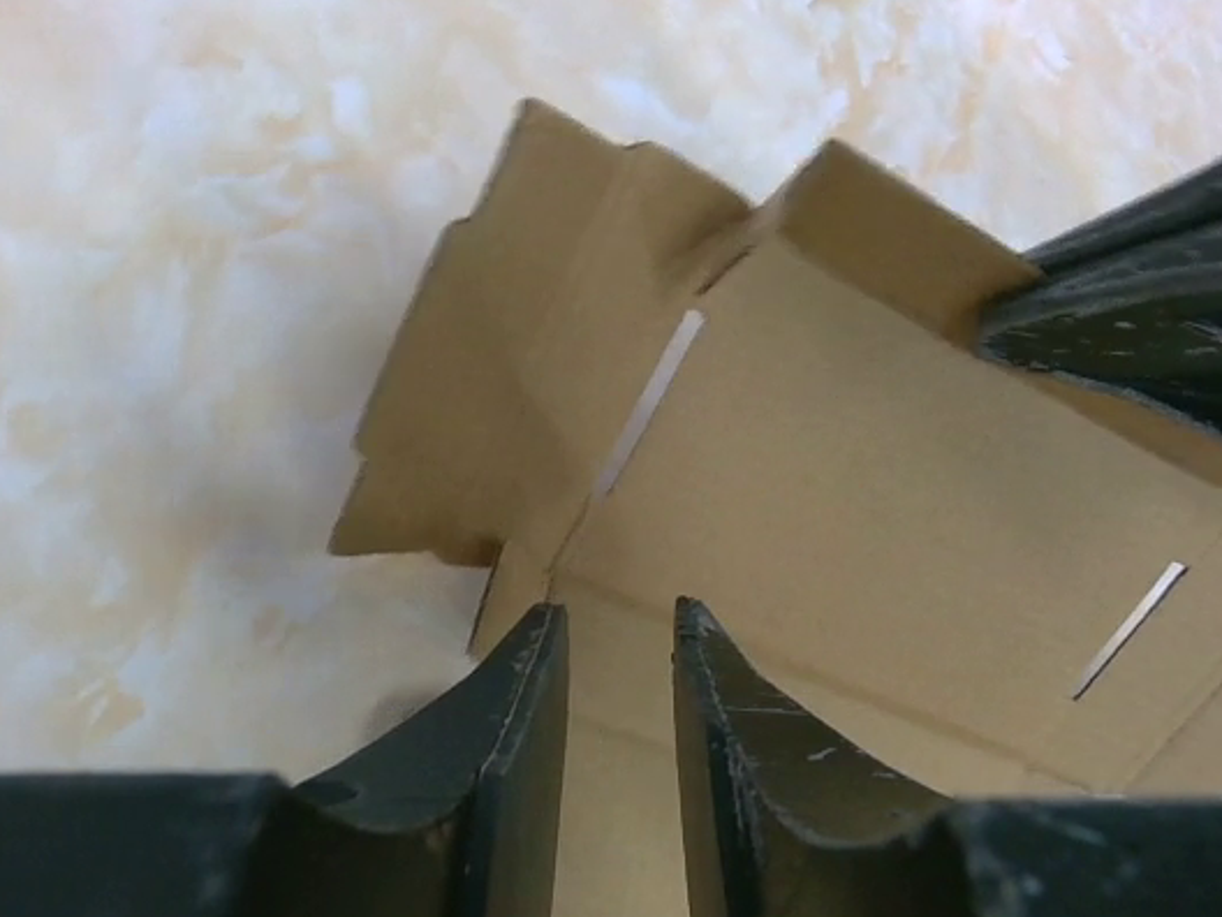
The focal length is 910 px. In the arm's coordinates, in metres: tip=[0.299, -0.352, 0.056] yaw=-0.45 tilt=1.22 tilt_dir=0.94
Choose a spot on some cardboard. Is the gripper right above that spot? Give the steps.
Cardboard: at (926, 531)
Where the gripper would land: (532, 656)
Gap right in the picture ~ 0.070 m
Gap up in the picture ~ 0.025 m
Picture right, in the arm's axes = (cos(yaw), sin(yaw)) = (cos(-0.45), sin(-0.45)) = (0.900, -0.435)
Picture up, in the arm's axes = (-sin(yaw), cos(yaw)) = (0.435, 0.900)
Move = gap right * picture right + gap up * picture up = 0.070 * (0.900, -0.435) + 0.025 * (0.435, 0.900) = (0.074, -0.008) m
Target = tip + move = (0.299, -0.352) + (0.074, -0.008) = (0.373, -0.360) m
Distance to move = sqrt(0.074**2 + (-0.008)**2) = 0.074 m
Lined up (within 0.02 m)? 0.074 >= 0.02, so no
